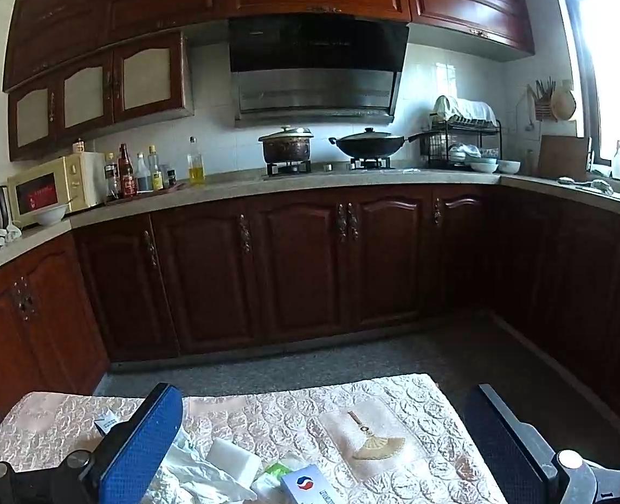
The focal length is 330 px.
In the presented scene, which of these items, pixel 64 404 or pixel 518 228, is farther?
pixel 518 228

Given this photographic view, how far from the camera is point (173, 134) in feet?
5.34

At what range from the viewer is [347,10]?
1.30 meters

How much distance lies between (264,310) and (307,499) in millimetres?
1155

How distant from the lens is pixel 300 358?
1459 mm

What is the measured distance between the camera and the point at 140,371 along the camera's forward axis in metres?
1.35

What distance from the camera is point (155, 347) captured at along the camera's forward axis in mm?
1367

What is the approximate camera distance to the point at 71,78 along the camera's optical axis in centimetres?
118.3

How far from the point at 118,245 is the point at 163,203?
0.27 metres

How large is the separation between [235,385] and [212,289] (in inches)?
16.14

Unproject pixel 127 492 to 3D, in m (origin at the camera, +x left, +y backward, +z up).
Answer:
(0.051, -0.063, -0.062)

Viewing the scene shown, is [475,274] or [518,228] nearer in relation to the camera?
[518,228]

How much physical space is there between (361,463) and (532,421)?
983 millimetres

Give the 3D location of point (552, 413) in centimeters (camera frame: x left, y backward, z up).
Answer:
(-91.3, -89.9, -57.3)

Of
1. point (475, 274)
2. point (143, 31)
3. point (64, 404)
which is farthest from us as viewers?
point (475, 274)

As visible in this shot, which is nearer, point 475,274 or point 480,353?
point 480,353

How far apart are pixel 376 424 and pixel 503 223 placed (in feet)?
4.53

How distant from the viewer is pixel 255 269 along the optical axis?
135.6 centimetres

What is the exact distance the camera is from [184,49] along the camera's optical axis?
132.3cm

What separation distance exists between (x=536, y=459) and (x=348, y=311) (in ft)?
4.75

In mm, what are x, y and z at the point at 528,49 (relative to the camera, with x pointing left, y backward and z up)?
(-1338, -1486, 1336)

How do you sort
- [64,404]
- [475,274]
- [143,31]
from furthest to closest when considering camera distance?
[475,274], [143,31], [64,404]

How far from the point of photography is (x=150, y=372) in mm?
1355
